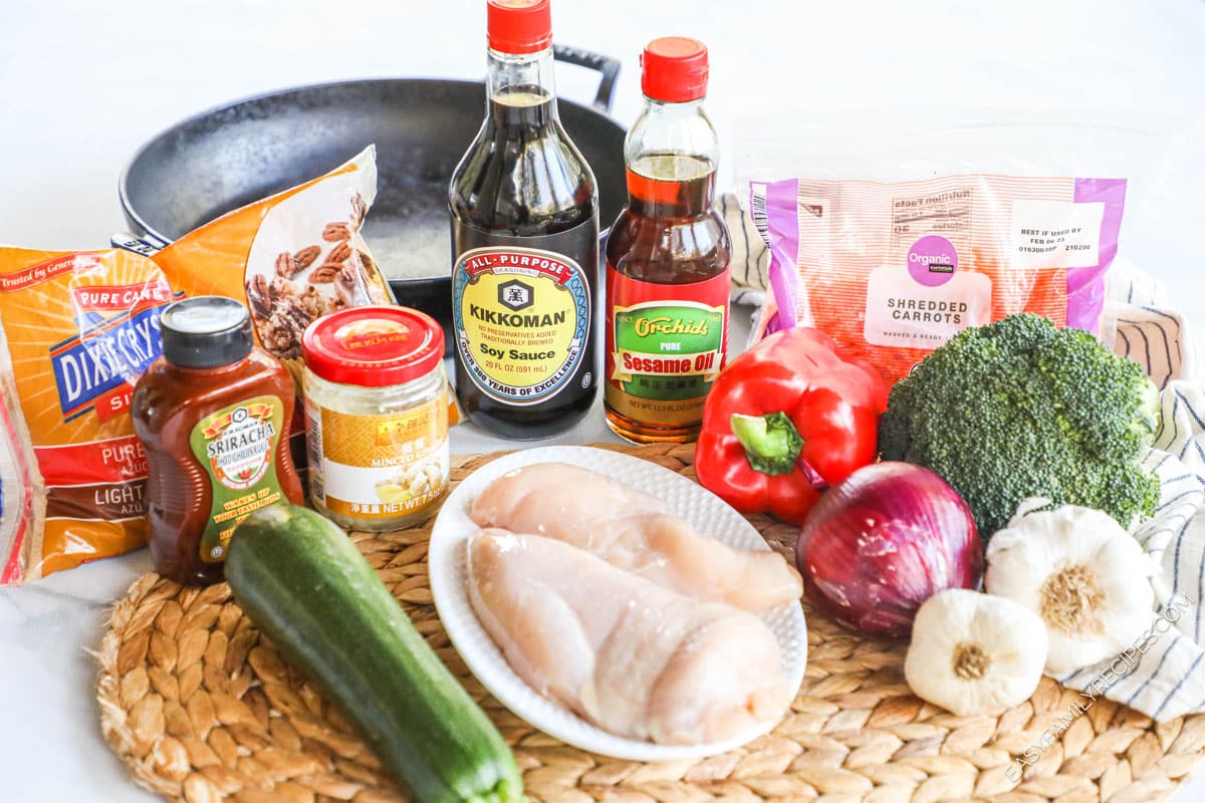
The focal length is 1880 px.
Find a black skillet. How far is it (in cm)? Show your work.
Location: (335, 137)
Edges: (122, 180), (621, 147)
Apparent span = √((621 − 122)² + (180 − 147)²) = 500 px
True span ≈ 30.6 cm
Depth = focal length × true span ÷ apparent span = 1880 × 30.6 ÷ 500 = 115.1 cm
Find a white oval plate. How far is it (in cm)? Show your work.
Location: (492, 656)
Edges: (427, 562), (806, 638)
Apparent span = √((806 − 427)² + (638 − 562)²) = 387 px
True span ≈ 17.7 cm
Depth = focal length × true span ÷ apparent span = 1880 × 17.7 ÷ 387 = 86.0 cm
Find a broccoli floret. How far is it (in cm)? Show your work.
Location: (1028, 422)
Edges: (888, 399), (1151, 439)
Apparent span = √((1151 − 888)² + (439 − 399)²) = 266 px
True span ≈ 12.7 cm
Depth = focal length × true span ÷ apparent span = 1880 × 12.7 ÷ 266 = 89.8 cm
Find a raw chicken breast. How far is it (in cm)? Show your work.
Location: (634, 535)
Edges: (489, 484), (800, 595)
Apparent span = √((800 − 489)² + (595 − 484)²) = 330 px
True span ≈ 15.2 cm
Depth = focal length × true span ÷ apparent span = 1880 × 15.2 ÷ 330 = 86.6 cm
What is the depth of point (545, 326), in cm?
95.8
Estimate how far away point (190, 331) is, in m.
0.837
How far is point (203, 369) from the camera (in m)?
0.850
